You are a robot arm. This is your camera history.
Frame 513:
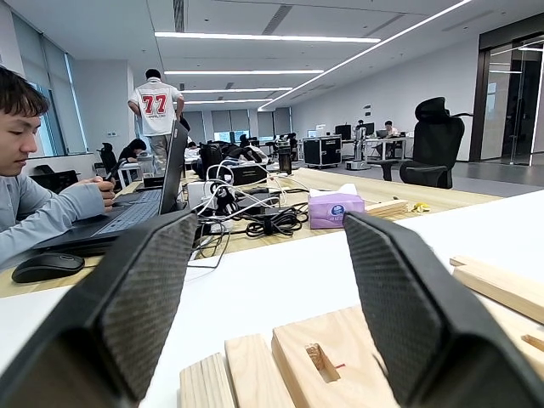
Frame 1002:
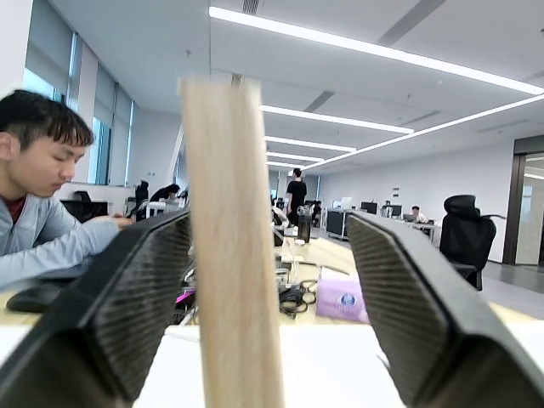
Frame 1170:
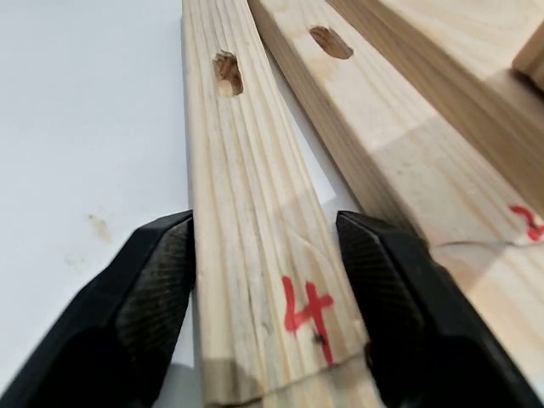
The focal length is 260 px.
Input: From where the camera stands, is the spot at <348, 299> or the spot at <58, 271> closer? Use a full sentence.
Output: Between the spot at <348, 299> and the spot at <58, 271>, the one that comes first in depth is the spot at <348, 299>.
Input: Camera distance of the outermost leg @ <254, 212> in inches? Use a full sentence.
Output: Seen from the camera, the outermost leg @ <254, 212> lies at a depth of 3.2 inches.
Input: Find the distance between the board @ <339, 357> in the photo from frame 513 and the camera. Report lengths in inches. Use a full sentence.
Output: The depth of the board @ <339, 357> in the photo from frame 513 is 8.2 inches.
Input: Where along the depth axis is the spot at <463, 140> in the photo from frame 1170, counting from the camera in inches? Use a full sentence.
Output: The distance from the camera to the spot at <463, 140> in the photo from frame 1170 comes out to 3.5 inches.
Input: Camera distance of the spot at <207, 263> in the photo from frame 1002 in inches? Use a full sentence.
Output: From the lens, the spot at <207, 263> in the photo from frame 1002 is about 2.6 inches away.
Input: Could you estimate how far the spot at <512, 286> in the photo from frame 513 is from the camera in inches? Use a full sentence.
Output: The spot at <512, 286> in the photo from frame 513 appears at a camera distance of 11.4 inches.
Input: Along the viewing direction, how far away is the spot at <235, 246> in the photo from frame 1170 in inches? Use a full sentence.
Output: The camera sees the spot at <235, 246> in the photo from frame 1170 at a depth of 3.0 inches.
